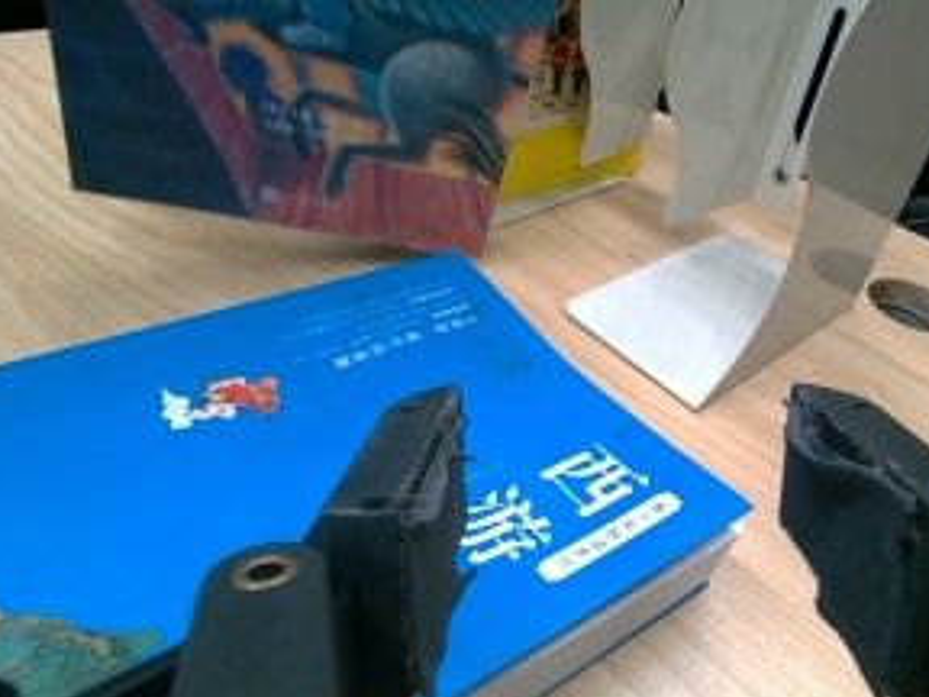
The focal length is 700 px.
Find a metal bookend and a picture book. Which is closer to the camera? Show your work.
Metal bookend: pixel (717, 308), depth ~ 34.6 cm
Picture book: pixel (317, 114), depth ~ 27.7 cm
Depths: 27.7 < 34.6
Closer: picture book
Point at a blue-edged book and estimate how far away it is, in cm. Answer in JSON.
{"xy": [127, 456], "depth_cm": 19.6}
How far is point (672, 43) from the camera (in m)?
0.348
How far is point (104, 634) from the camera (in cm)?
15.8
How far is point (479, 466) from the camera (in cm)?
20.9
